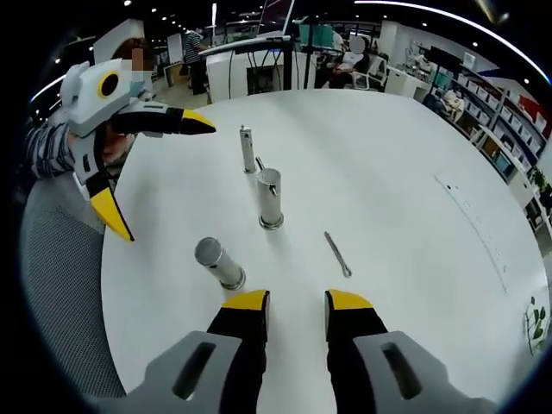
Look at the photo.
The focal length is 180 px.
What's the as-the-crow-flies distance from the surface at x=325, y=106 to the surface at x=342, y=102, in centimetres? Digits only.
8.2

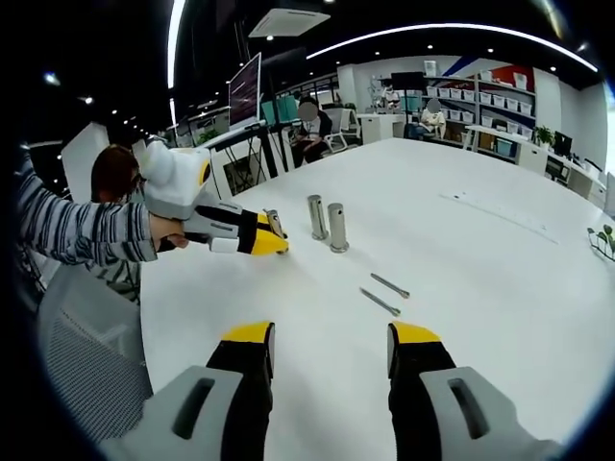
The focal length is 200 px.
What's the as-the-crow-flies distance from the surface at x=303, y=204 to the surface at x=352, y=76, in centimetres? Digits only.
605.2

